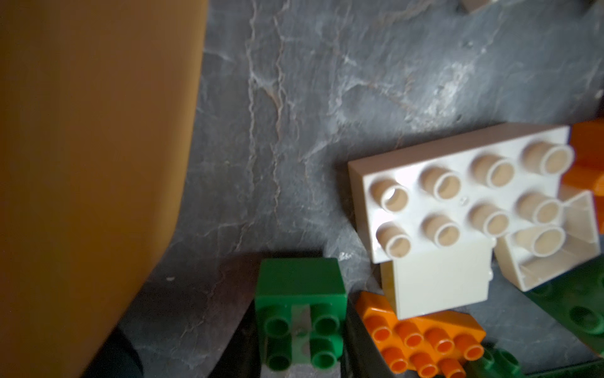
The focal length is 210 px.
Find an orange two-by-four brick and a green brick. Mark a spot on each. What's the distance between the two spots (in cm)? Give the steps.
Orange two-by-four brick: at (428, 344), depth ≈ 10.4 cm
Green brick: at (300, 290), depth ≈ 7.3 cm
Offset across the image ≈ 7.4 cm
Depth offset = 10.4 - 7.3 = 3.1 cm
Straight-line distance = sqrt(offset across the image^2 + depth offset^2) = sqrt(7.4^2 + 3.1^2) = 8.0 cm
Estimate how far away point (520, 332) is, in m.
0.117
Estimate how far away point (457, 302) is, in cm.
8.8
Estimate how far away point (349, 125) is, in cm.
7.9
